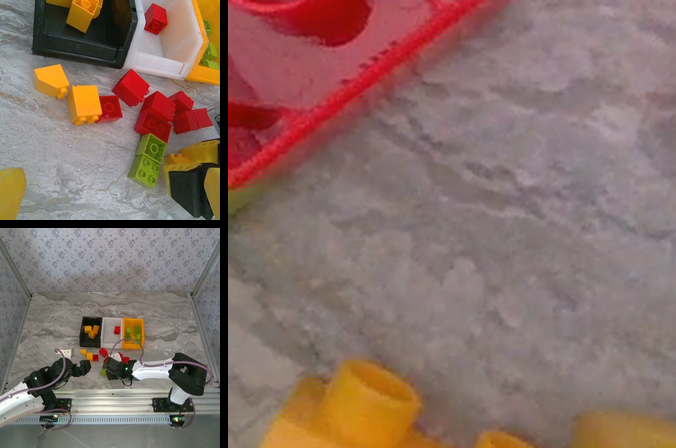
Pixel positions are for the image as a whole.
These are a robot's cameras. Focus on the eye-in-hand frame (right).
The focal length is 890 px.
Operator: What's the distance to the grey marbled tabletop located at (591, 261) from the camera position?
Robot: 9.8 cm
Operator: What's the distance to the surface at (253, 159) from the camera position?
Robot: 7.4 cm
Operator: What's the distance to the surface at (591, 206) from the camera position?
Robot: 9.8 cm
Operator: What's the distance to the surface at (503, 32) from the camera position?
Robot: 9.6 cm
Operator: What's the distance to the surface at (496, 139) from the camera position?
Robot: 9.7 cm
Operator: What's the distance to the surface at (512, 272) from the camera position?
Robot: 9.9 cm
